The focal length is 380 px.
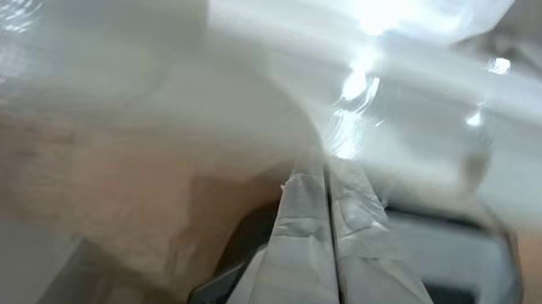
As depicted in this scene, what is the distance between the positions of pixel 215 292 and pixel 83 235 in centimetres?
35.4

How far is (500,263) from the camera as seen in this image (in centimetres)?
53.4

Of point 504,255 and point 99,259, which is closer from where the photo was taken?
point 504,255

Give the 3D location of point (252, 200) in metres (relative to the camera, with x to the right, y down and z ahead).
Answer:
(-0.036, 0.097, 0.752)

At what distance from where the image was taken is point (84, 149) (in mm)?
692

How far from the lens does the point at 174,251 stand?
0.784 m

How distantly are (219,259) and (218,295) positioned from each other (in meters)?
0.248

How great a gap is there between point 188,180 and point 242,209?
0.121 meters

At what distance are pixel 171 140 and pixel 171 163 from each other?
4.8 centimetres

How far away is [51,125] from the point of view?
0.674 metres

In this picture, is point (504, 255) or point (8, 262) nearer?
point (504, 255)

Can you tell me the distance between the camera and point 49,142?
26.96 inches

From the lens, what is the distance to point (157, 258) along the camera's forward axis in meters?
0.789

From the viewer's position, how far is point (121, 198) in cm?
73.0

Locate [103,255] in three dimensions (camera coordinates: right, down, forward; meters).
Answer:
(-0.343, 0.212, 0.778)

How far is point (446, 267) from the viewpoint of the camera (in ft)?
1.739

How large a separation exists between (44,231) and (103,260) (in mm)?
124

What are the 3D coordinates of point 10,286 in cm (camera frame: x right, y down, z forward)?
(-44.3, 23.1, 64.9)

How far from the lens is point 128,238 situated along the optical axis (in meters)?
0.767

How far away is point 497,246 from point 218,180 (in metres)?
0.480

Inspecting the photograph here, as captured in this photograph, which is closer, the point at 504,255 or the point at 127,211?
the point at 504,255
